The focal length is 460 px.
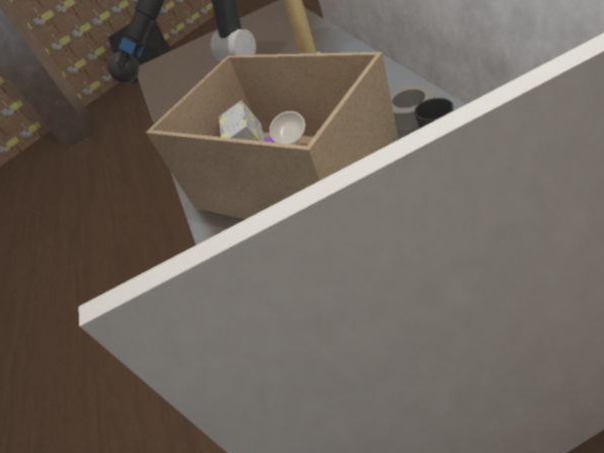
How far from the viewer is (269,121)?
1191mm

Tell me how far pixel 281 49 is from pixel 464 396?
1.277 meters

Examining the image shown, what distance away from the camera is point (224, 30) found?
122.8 cm

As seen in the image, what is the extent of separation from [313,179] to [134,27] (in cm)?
55.0

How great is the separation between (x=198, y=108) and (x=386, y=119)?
42.0 cm

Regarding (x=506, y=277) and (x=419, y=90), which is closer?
(x=506, y=277)

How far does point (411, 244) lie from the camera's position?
1.401ft

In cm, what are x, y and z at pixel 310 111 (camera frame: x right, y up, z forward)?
(1.9, 27.1, 109.6)

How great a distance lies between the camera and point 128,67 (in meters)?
1.018

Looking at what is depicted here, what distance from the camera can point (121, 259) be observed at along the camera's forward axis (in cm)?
215.4

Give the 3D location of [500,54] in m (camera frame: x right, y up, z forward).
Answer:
(0.470, 0.405, 1.087)

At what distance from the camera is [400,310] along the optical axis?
1.587 ft

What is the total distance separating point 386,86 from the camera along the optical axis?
3.067ft

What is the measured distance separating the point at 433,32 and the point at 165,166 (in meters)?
1.752

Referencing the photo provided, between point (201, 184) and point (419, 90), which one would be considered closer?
point (201, 184)

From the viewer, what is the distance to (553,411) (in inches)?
34.91

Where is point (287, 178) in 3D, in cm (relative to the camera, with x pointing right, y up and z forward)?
(-2.5, 8.6, 82.5)

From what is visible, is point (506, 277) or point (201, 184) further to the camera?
point (201, 184)

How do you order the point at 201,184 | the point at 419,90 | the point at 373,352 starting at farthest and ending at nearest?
1. the point at 419,90
2. the point at 201,184
3. the point at 373,352

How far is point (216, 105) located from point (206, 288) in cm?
81.1

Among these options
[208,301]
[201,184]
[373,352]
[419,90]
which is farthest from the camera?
[419,90]

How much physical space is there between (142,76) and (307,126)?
962mm

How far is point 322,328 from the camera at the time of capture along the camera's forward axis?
450 millimetres
